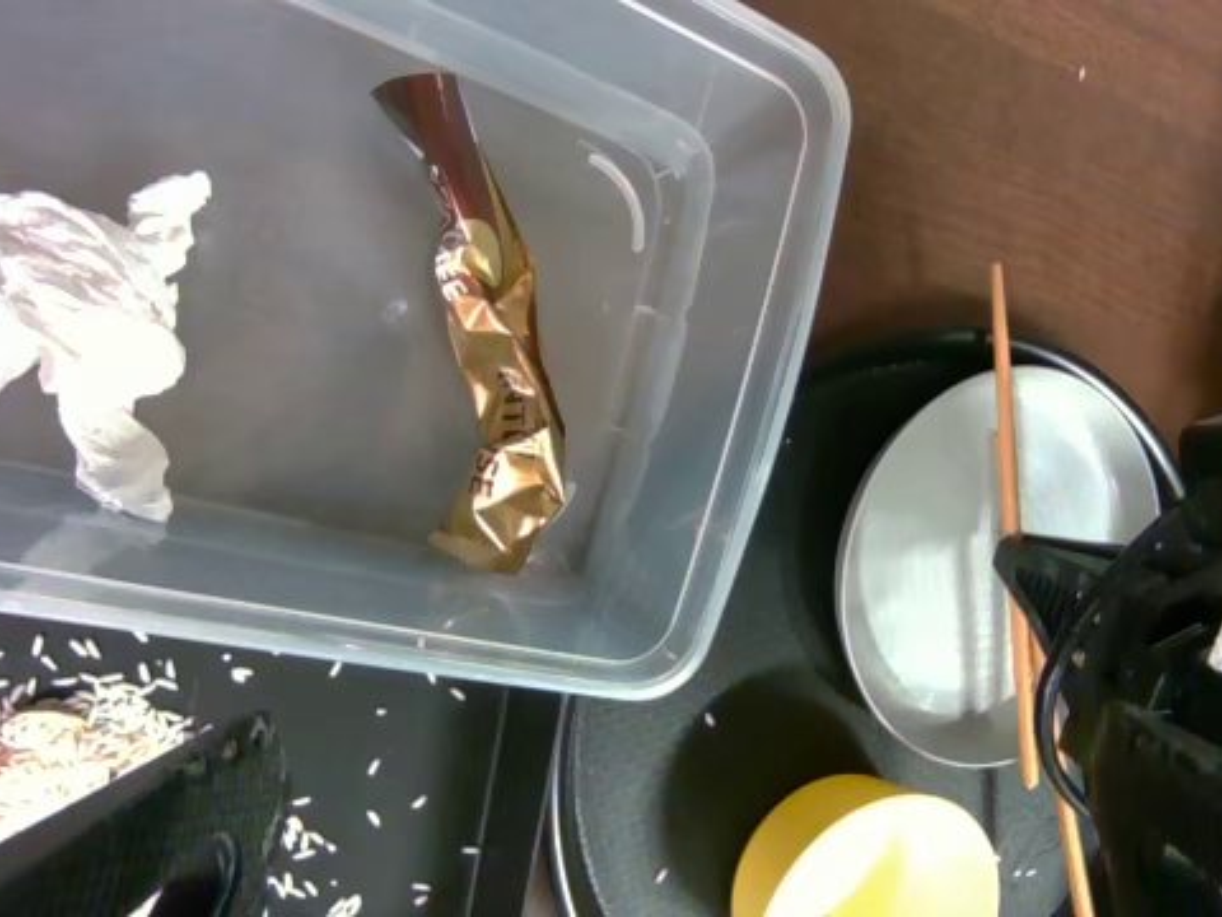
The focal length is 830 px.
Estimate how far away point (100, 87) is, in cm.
24.8
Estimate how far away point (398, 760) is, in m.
0.30
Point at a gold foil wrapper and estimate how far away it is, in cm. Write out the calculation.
Location: (497, 383)
Edges: (445, 73), (508, 571)
Apparent size = √((508 - 445)² + (571 - 73)²) = 502 px
True size ≈ 15.7 cm
Distance = focal length · true size / apparent size = 830 · 15.7 / 502 = 26.0 cm
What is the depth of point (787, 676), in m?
0.36
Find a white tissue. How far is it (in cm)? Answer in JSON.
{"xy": [44, 322], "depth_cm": 21.2}
